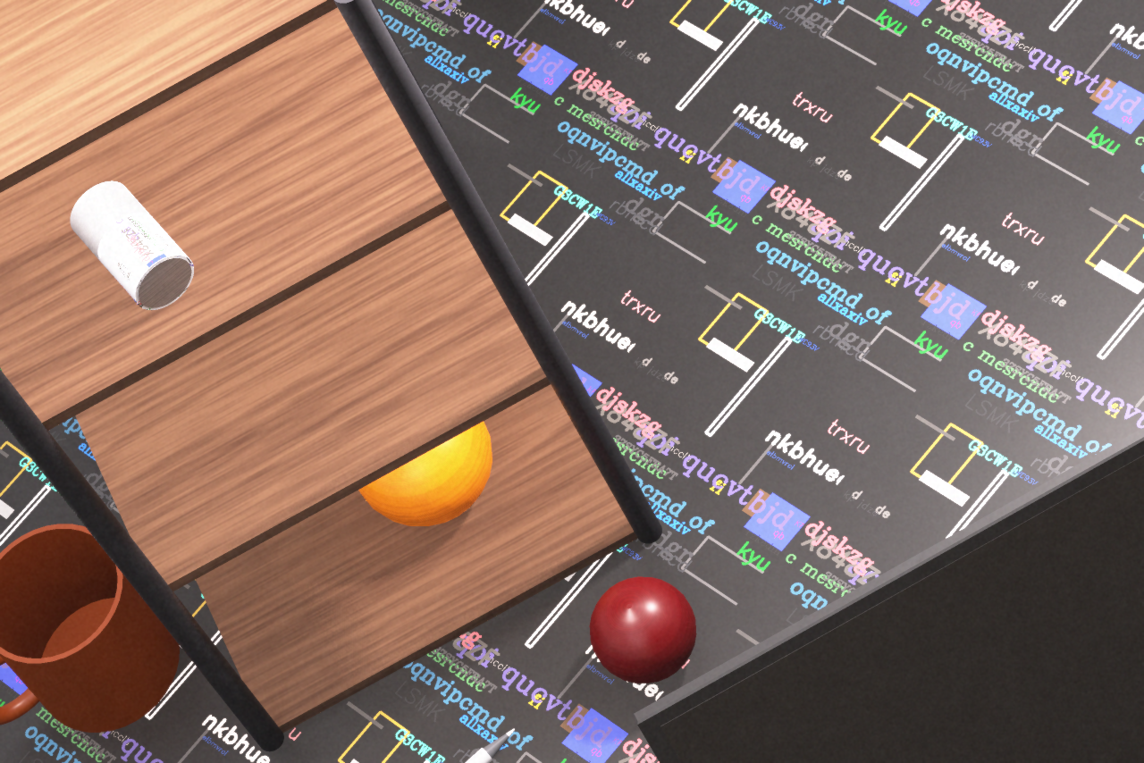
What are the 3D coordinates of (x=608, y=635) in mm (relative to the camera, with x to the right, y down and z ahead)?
(19, 134, 2257)

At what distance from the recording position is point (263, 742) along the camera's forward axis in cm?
232.7

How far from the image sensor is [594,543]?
2.337 meters

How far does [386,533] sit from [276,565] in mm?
65

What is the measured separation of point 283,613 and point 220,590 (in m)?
0.043

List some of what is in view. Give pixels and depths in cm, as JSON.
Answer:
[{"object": "battery", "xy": [131, 245], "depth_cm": 204.6}]

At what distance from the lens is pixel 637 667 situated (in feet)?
7.404

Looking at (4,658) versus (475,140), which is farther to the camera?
(475,140)

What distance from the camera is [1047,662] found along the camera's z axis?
6.885 ft

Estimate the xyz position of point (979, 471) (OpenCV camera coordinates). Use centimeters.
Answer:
(21.8, 4.8, 230.3)

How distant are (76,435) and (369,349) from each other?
12.22 inches

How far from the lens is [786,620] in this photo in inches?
90.16

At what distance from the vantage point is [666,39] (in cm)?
250.2

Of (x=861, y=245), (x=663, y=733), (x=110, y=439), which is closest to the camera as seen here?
(x=663, y=733)

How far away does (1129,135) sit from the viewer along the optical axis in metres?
2.382

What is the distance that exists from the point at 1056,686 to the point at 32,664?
56.2cm

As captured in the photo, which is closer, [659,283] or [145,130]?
[145,130]

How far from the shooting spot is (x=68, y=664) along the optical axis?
2305 millimetres
